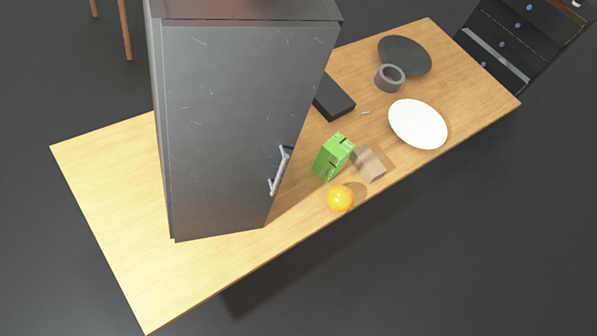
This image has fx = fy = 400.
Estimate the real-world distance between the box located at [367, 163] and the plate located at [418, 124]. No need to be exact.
Approximately 0.3m
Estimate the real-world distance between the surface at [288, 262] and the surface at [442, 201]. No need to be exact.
Approximately 0.9m
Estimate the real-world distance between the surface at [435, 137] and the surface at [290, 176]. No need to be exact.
Approximately 0.6m
